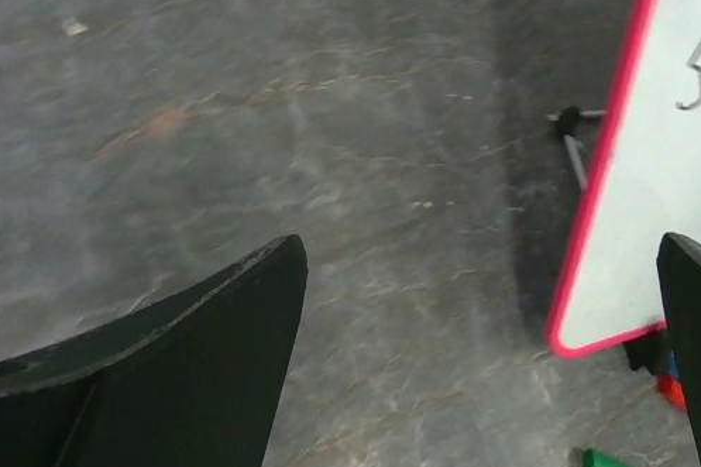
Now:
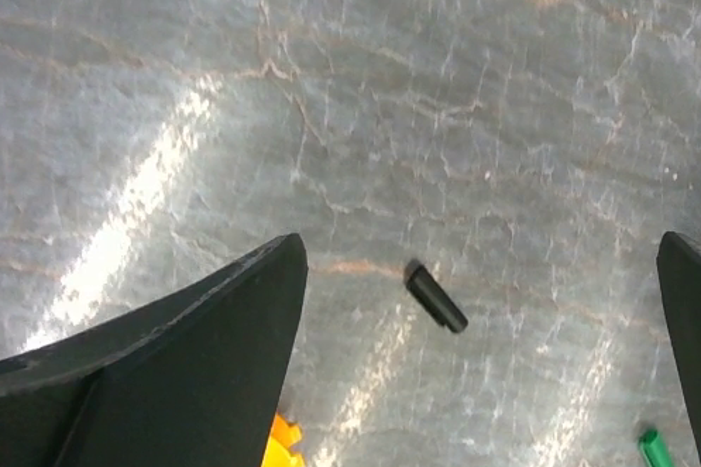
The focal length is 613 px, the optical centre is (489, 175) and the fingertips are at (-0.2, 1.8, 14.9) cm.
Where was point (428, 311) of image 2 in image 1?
out of view
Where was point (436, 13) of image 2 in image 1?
[35, 218]
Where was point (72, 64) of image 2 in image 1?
out of view
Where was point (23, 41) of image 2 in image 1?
out of view
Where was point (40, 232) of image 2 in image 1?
out of view
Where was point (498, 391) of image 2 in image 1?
out of view
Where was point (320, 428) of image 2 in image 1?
out of view
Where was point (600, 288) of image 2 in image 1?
[434, 362]
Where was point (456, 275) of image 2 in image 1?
out of view
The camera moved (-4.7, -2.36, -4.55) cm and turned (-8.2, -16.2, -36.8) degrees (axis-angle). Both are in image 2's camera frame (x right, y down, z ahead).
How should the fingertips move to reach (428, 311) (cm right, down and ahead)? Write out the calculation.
Match in image 1: out of view, so can't triangulate
Depth ~ 32.9 cm
Right of the camera = (x - centre x) * depth / focal length = (428 - 489) * 32.9 / 613 = -3.3 cm
Down from the camera = (y - centre y) * depth / focal length = (311 - 175) * 32.9 / 613 = 7.3 cm
Offset = (right, down, depth) - fingertips = (-3.3, 7.3, 32.9) - (-0.2, 1.8, 14.9) = (-3.1, 5.5, 18.0) cm
Between the fingers? no
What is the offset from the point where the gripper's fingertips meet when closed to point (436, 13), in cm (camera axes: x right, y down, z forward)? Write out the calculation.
Match in image 1: (35, 218)
Lens distortion: small
Without the rotation = (35, 218) rotated by (8.2, 16.2, 36.8) degrees = (324, -64)
Disparity in x = 324 - 436 = -112 px
Pixels from centre = 324 - 489 = -165 px
Depth = (focal length * move right - pixels from centre * move ahead) / disparity = (613 * (-4.7) - (-165) * (-4.55)) / (-112) = (-2881.1 - 750.75) / (-112) = -3631.85 / (-112) = 32.4 cm
Right of the camera = (x - centre x) * depth / focal length = (436 - 489) * 32.4 / 613 = -2.8 cm
Down from the camera = (y - centre y) * depth / focal length = (13 - 175) * 32.4 / 613 = -8.6 cm
Offset = (right, down, depth) - fingertips = (-2.8, -8.6, 32.4) - (-0.2, 1.8, 14.9) = (-2.6, -10.4, 17.5) cm
Between the fingers? no
